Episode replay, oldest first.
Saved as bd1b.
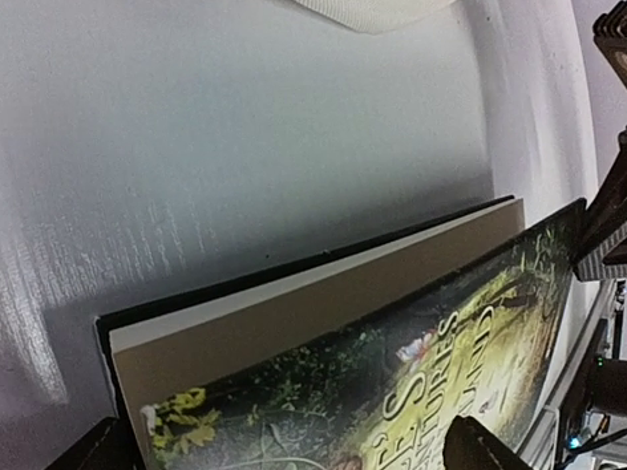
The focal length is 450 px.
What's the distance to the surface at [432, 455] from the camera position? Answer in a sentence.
The surface at [432, 455] sits 12.9 cm from the camera.

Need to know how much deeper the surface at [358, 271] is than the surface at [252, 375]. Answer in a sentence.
The distance from the camera to the surface at [358, 271] exceeds that to the surface at [252, 375] by 6.2 cm.

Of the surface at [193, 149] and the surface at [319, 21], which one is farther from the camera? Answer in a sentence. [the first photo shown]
Of the surface at [319, 21] and the surface at [193, 149], the one sitting further away is the surface at [319, 21].

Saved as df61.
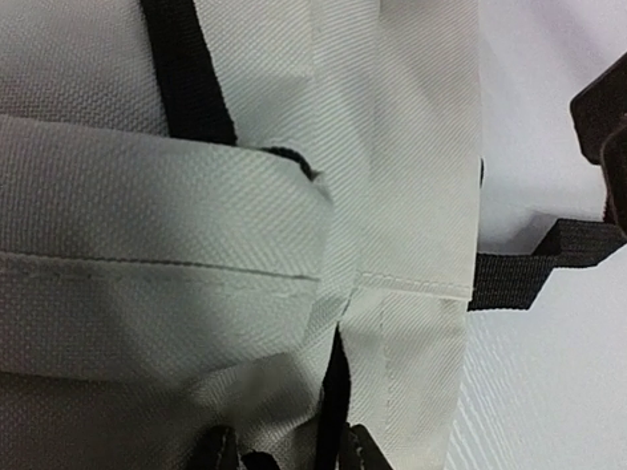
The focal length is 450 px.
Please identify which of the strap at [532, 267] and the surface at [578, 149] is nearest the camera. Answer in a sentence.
Between the strap at [532, 267] and the surface at [578, 149], the one more in the foreground is the strap at [532, 267].

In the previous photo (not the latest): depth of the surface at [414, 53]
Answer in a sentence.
From where the picture was taken, the surface at [414, 53] is about 17.7 cm away.

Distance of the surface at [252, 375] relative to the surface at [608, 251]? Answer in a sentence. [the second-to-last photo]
From the surface at [608, 251] to the surface at [252, 375] it is 19.8 cm.

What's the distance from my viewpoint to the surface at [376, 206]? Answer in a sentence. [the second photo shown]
Along the camera's viewing axis, the surface at [376, 206] is 11.8 cm out.

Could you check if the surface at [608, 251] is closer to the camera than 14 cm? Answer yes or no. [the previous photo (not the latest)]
no

